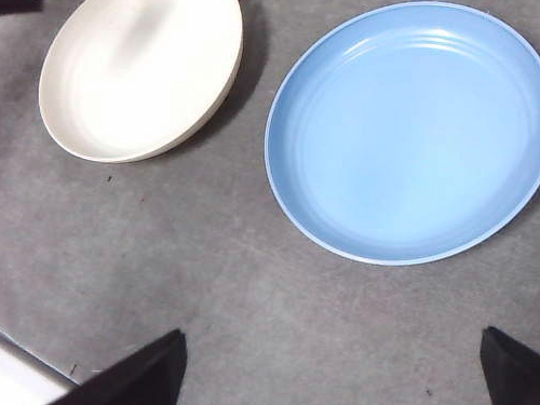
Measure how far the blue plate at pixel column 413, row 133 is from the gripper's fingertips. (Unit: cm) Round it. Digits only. 26
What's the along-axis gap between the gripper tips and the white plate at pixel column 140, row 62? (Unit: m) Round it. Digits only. 0.37
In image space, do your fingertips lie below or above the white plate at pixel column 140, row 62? below
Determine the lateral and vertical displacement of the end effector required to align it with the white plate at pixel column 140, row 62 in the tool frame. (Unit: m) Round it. left: 0.18, then up: 0.05
